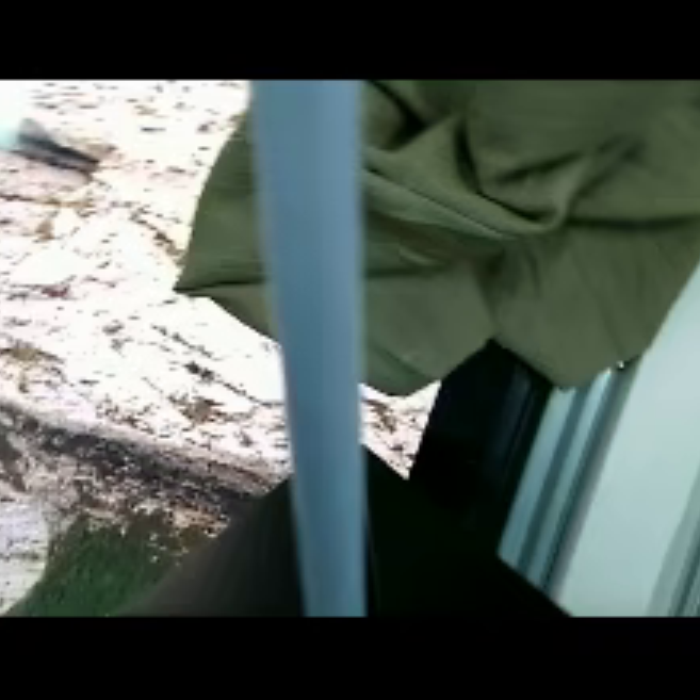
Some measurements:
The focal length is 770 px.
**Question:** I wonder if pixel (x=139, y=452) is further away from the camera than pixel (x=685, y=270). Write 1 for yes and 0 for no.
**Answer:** 0

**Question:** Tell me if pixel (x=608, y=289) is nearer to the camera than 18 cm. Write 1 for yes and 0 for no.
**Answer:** 0

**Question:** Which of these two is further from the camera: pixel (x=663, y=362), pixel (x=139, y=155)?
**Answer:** pixel (x=663, y=362)

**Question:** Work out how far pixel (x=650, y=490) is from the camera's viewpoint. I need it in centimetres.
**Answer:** approx. 46.3 cm

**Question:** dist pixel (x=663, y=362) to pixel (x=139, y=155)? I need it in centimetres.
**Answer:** approx. 31.5 cm

